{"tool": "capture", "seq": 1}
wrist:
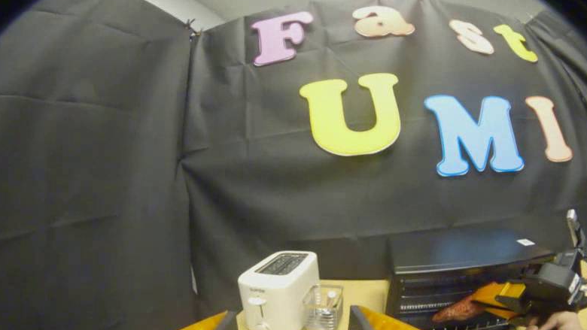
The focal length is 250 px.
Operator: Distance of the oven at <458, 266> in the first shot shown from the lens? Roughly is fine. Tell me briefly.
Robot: Close to 0.31 metres.
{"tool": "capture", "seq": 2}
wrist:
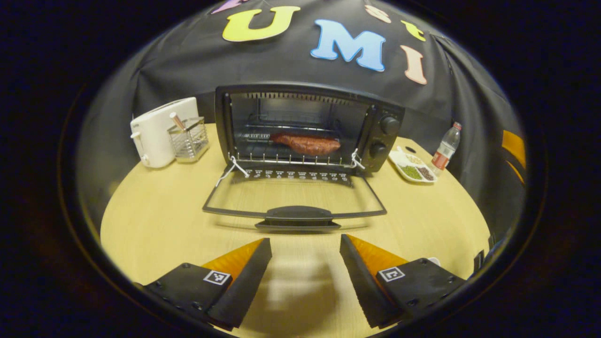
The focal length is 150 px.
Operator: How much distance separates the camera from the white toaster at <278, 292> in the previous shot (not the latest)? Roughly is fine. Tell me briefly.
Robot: About 0.42 metres.
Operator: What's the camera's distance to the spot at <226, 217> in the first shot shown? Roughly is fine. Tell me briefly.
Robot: Roughly 0.87 metres.
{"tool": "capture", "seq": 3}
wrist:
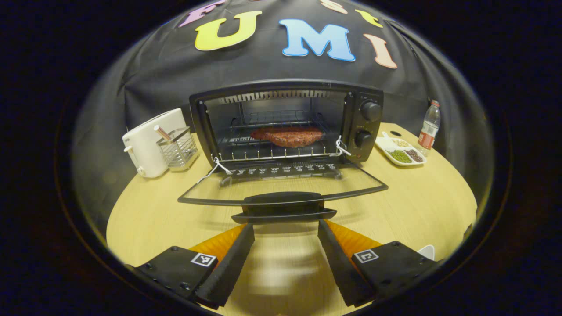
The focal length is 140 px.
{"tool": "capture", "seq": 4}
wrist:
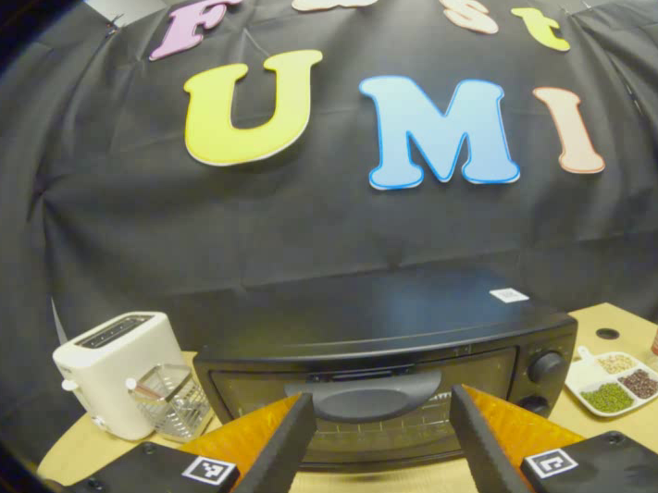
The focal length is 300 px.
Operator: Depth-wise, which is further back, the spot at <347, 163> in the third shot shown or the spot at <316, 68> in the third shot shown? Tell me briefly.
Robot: The spot at <316, 68> in the third shot shown sits farther back.
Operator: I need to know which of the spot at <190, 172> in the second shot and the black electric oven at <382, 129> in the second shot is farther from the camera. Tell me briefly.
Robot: The spot at <190, 172> in the second shot is further away.
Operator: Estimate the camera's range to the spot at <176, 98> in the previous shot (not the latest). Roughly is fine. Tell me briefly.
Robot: I'd say 0.47 metres.
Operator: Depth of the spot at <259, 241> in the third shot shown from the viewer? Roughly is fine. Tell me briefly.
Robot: It's 0.17 metres away.
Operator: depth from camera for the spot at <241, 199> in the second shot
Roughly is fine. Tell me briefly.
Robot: Maybe 0.25 metres.
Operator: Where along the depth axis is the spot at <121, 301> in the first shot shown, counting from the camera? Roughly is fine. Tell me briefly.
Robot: Estimated at 0.48 metres.
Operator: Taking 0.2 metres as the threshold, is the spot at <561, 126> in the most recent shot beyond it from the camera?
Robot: Yes
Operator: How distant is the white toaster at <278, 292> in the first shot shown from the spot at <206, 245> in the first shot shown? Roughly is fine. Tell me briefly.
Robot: About 0.56 metres, straight-line.
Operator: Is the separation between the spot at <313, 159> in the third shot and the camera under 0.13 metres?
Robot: No
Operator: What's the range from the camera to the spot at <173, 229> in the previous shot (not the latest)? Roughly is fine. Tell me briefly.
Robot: It's about 0.17 metres away.
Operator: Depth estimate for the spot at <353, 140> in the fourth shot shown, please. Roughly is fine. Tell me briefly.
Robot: 0.60 metres from the camera.
